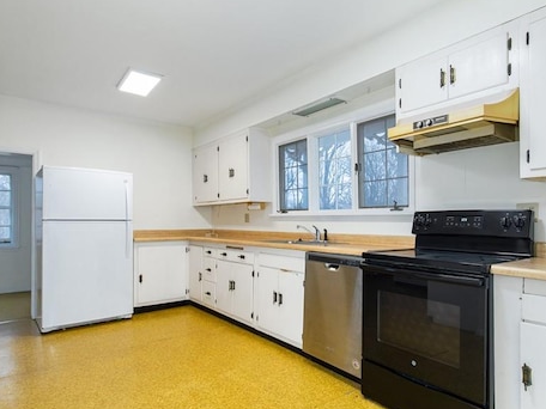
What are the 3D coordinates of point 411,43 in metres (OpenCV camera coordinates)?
(0.97, -1.11, 2.52)

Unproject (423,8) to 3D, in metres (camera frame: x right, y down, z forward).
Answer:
(1.01, -1.30, 2.44)

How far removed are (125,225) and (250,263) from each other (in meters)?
1.66

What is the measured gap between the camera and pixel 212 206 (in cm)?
569

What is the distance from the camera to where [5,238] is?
20.7ft

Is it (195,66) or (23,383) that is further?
(195,66)

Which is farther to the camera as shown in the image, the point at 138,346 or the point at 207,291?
the point at 207,291

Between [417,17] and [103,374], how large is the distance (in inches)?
134

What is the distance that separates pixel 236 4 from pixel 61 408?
2777mm

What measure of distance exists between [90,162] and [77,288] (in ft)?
5.52

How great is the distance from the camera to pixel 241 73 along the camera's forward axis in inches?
144

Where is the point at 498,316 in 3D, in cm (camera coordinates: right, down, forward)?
(108, 54, 165)

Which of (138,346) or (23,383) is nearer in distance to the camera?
(23,383)

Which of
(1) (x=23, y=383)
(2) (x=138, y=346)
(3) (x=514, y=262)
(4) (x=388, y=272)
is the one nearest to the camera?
(3) (x=514, y=262)

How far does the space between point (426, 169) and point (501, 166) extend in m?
0.52

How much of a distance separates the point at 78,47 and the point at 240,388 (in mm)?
2951

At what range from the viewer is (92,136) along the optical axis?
4948mm

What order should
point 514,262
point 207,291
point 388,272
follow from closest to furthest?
point 514,262 → point 388,272 → point 207,291

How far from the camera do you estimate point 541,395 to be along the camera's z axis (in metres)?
1.48

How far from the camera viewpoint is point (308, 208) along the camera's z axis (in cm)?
390

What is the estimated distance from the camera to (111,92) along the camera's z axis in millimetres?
4267

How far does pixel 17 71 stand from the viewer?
374 centimetres

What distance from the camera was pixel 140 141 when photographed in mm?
5277
